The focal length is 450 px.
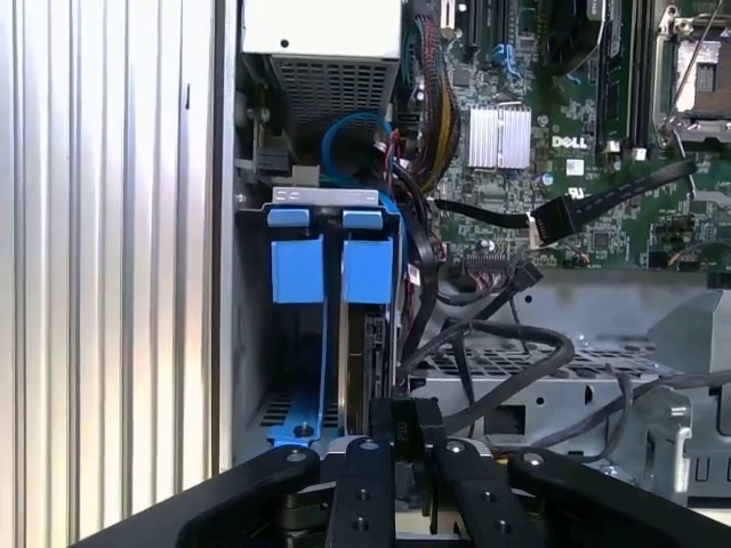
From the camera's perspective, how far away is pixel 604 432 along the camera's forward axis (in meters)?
0.25

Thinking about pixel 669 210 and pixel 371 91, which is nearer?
pixel 371 91

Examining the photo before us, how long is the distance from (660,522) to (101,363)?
35.7 centimetres

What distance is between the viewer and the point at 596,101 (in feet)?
1.06

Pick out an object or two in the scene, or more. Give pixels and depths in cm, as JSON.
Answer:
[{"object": "disk", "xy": [368, 268], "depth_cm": 18.8}, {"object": "small black plug", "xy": [411, 414], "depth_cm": 15.0}]

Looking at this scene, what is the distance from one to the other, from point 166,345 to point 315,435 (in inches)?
6.86

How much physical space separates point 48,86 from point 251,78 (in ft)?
0.76

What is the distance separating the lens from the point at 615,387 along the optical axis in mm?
253

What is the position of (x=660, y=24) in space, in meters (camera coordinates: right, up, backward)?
(0.211, 0.182, -0.320)

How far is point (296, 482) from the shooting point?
0.350ft

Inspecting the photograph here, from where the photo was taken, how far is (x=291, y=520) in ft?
0.35

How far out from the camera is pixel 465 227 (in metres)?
0.33

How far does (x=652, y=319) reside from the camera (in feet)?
1.14

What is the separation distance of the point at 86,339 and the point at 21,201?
0.11 m

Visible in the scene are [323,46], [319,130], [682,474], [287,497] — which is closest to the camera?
[287,497]

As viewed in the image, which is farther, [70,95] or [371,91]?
[70,95]

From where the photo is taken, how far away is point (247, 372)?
221 millimetres

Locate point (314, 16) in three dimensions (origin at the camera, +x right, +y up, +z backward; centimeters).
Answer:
(-2.0, 10.2, -17.4)
